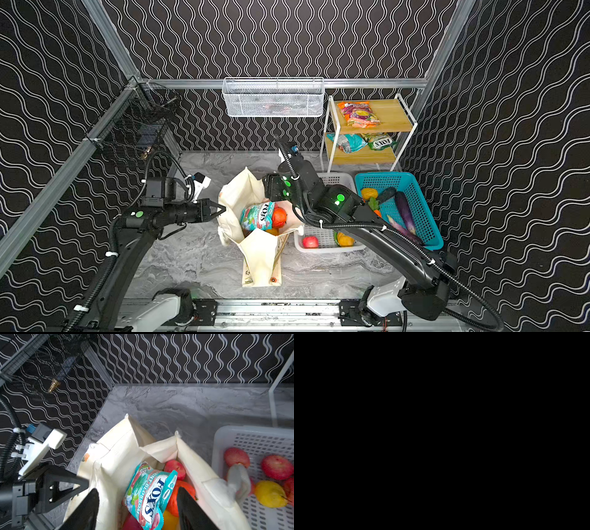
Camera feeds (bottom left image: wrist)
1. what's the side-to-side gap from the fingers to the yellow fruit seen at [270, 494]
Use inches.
right: 11.6
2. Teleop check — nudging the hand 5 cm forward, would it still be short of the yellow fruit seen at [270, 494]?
yes
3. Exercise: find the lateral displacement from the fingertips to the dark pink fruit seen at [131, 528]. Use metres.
left: 0.013
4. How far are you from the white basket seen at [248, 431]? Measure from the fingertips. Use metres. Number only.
0.363
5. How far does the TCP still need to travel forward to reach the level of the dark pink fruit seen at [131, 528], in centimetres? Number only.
9.7
